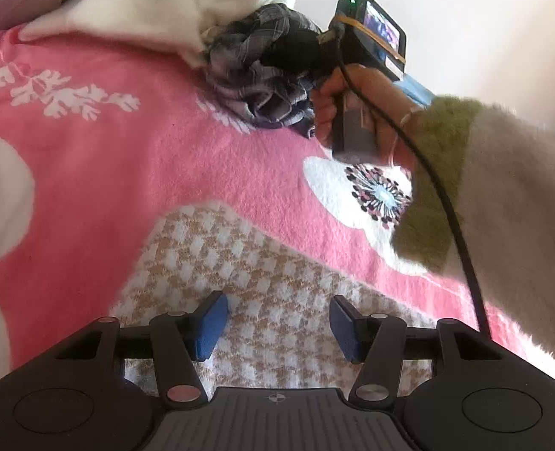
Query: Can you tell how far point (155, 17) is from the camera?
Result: 28.6 cm from the camera.
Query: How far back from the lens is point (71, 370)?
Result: Maybe 6.3 cm.
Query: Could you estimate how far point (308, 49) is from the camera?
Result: Its depth is about 25.9 cm.
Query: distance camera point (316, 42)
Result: It's 25.6 cm away.
